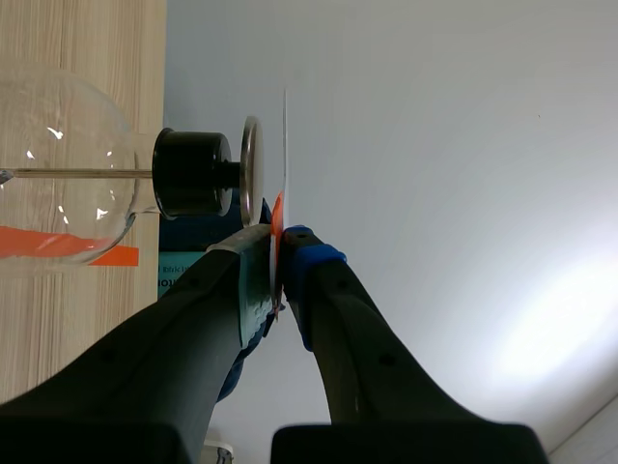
- Of the spot at pixel (133, 211) and the spot at pixel (38, 25), which has the smaller depth?
- The spot at pixel (133, 211).
- Tell me if the spot at pixel (473, 218) is nearer to the camera than 76 centimeters. (yes/no)
- No.
- Estimate the distance between the camera and the spot at pixel (466, 304). No need to be exact.
- Approximately 132 centimeters.
- If you measured from the camera, would the spot at pixel (473, 393) or the spot at pixel (74, 24) be closer?
- The spot at pixel (74, 24).
